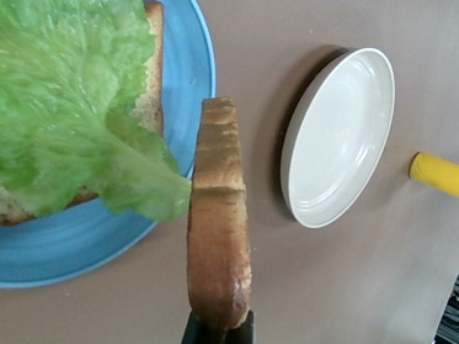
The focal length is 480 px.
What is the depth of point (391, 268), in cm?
90.7
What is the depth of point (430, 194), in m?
0.935
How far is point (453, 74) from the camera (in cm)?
78.6
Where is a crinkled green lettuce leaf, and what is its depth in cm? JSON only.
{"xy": [33, 65], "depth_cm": 21.9}
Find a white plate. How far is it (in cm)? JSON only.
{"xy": [340, 123], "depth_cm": 53.0}
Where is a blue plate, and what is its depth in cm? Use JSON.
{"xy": [58, 247], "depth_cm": 29.5}
